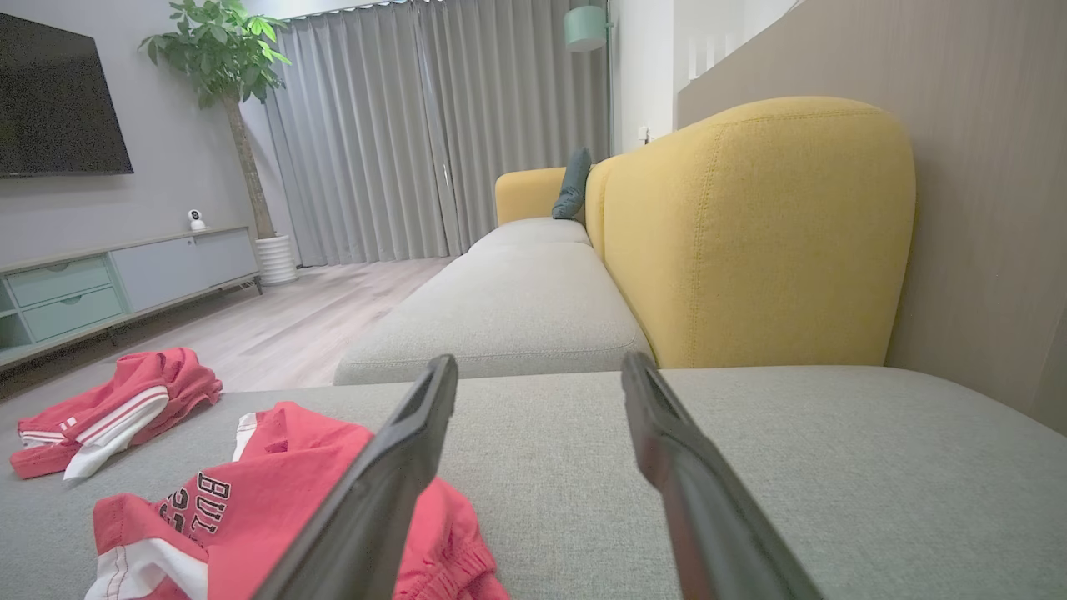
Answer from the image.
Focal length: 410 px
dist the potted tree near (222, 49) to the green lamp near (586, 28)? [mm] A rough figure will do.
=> 2465
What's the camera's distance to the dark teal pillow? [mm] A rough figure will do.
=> 2407
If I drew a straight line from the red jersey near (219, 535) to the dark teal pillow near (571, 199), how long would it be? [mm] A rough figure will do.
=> 2378
